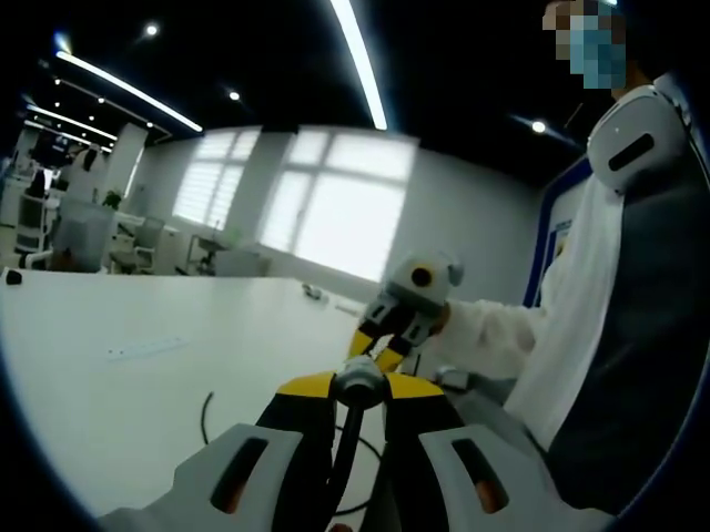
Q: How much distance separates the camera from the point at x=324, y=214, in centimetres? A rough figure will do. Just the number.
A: 252
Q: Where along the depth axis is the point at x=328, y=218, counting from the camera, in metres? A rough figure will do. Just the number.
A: 2.51
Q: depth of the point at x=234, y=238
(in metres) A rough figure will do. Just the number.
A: 2.76
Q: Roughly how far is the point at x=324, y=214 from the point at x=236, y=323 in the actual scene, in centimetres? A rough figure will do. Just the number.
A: 191
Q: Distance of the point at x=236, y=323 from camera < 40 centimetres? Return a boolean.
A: false
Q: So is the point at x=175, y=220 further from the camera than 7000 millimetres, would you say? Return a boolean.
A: false
